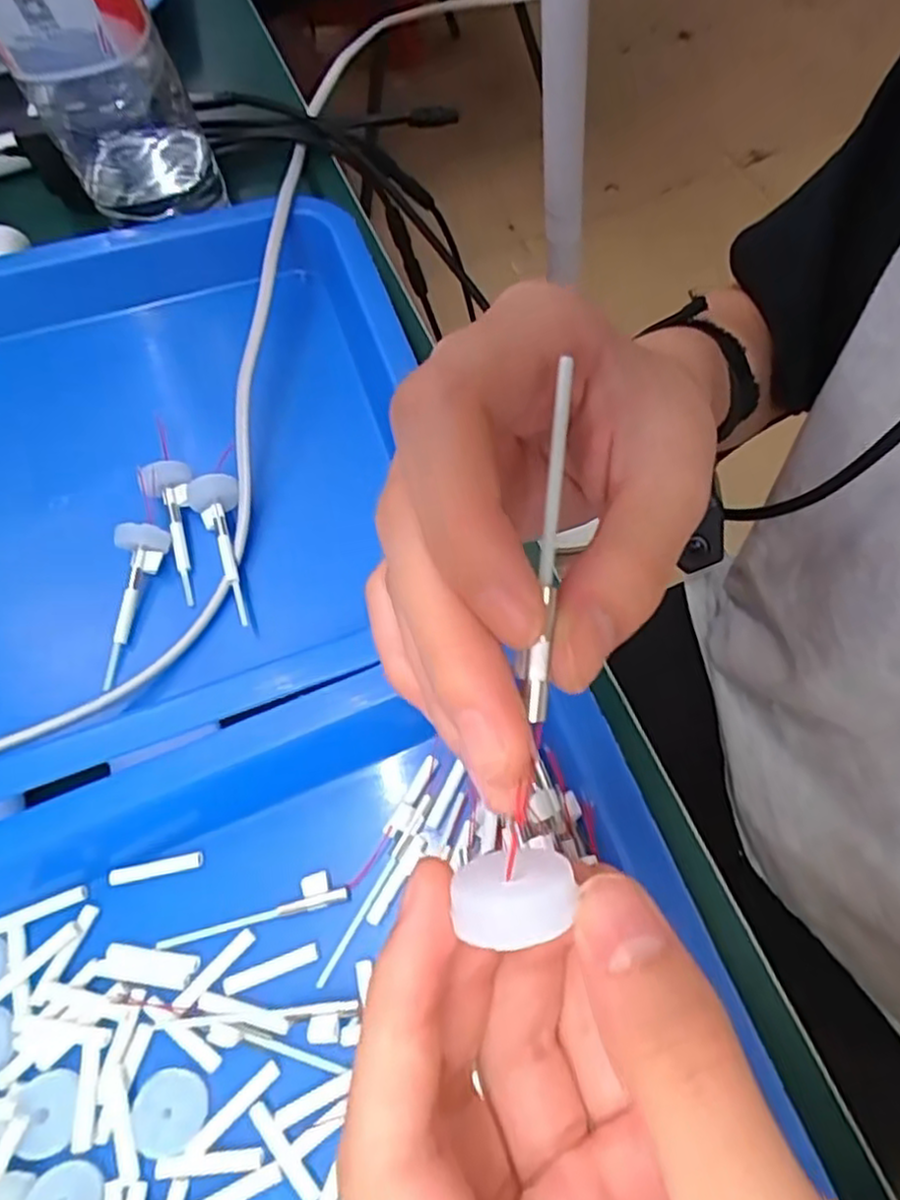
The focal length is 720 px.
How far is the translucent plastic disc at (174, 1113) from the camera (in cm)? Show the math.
Edge pixels: (168, 1068), (168, 1158)
Real size ≈ 2.7 cm
Apparent size = 1158 - 1068 = 90 px
Distance = focal length × real size / apparent size = 720 × 2.7 / 90 = 21.6 cm
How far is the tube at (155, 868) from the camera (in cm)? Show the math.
Edge pixels: (107, 880), (204, 859)
Real size ≈ 3.4 cm
Apparent size = √((204 - 107)² + (880 - 859)²) = 99 px
Distance = focal length × real size / apparent size = 720 × 3.4 / 99 = 24.7 cm
